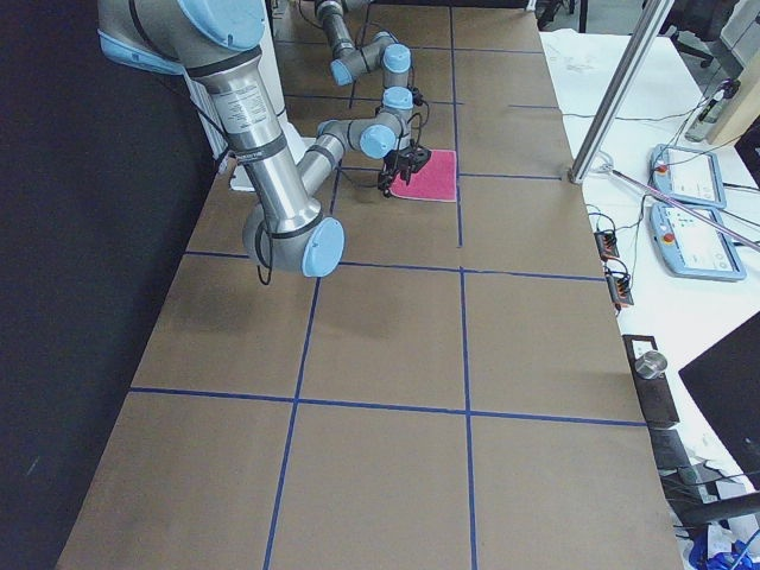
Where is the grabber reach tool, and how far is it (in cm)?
(601, 163), 163.1 cm
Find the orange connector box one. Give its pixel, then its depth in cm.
(607, 242), 137.2 cm
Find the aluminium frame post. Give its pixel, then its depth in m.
(599, 130), 1.265 m
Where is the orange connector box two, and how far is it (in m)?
(618, 282), 1.293 m
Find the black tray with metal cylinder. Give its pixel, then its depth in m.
(656, 394), 1.066 m
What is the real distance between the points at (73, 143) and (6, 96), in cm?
17.5
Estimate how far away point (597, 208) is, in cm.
149.7
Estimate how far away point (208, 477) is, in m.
0.925
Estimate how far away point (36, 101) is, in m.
0.781
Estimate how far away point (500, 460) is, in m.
0.948
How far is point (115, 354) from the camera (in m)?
1.141
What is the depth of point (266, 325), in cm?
113.2
